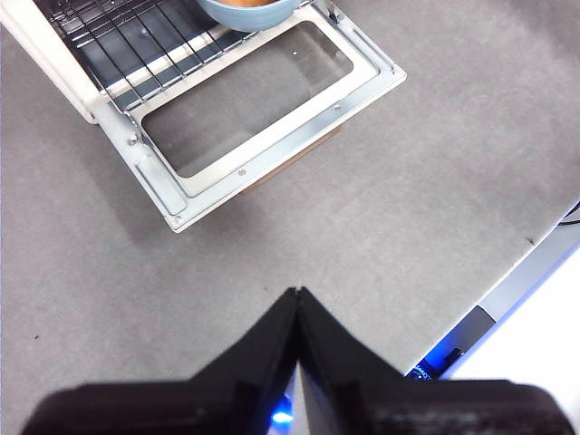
**Question:** How far from the tips of my gripper is the oven? Roughly is fine.
**Answer:** 40 centimetres

**Question:** How far is the bowl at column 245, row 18 beyond where the jaws currently end, along the gripper axis? Roughly is fine.
**Answer:** 31 centimetres

**Question:** sideways + vertical offset from gripper axis to the bowl
Roughly is fine.
**Answer:** 5 centimetres to the left, 11 centimetres up

